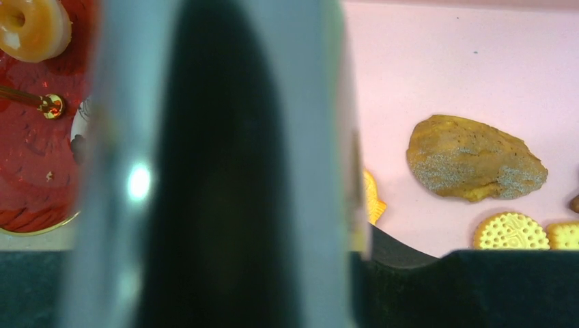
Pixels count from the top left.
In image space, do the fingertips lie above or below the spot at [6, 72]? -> below
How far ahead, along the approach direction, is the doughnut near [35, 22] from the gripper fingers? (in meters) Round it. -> 0.18 meters
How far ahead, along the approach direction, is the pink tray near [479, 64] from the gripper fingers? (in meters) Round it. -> 0.13 meters
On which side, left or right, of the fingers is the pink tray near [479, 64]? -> right
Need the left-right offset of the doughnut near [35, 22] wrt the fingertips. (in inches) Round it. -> left: 9 inches
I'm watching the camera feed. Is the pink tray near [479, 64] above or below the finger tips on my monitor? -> above
